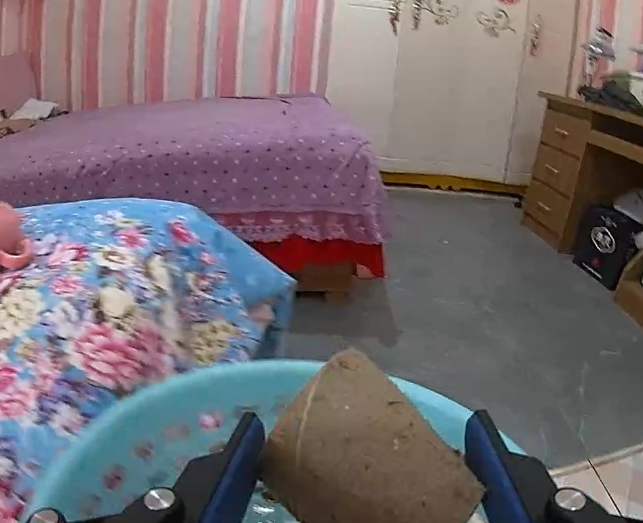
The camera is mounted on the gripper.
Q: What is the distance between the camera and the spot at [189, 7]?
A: 243cm
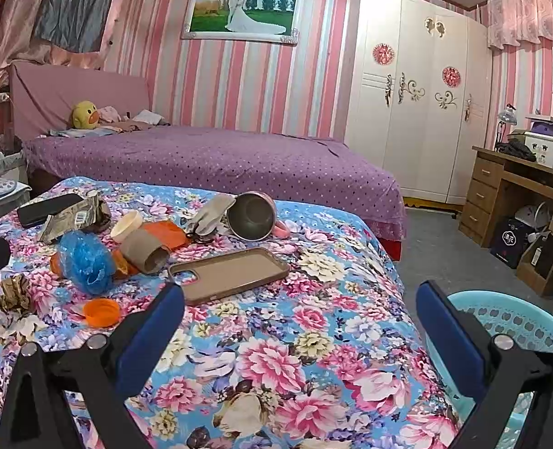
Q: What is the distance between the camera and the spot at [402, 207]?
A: 113cm
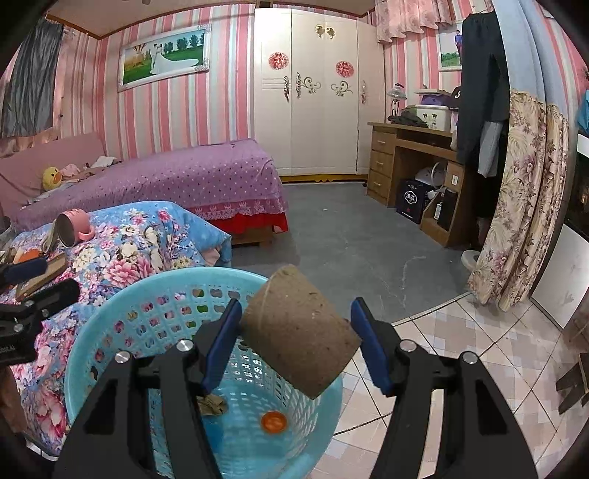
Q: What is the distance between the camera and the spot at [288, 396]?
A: 26cm
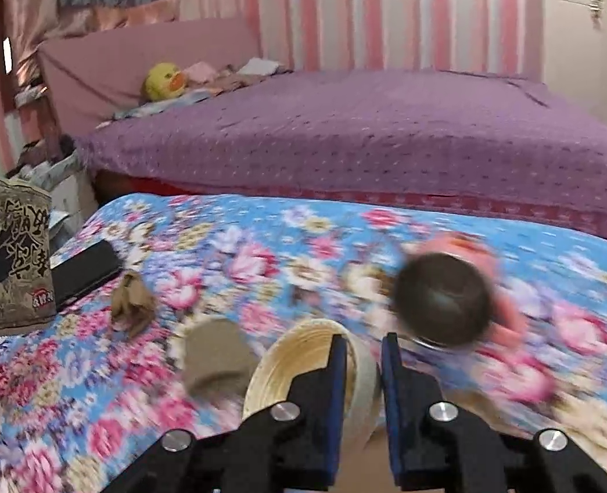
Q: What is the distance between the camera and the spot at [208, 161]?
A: 110cm
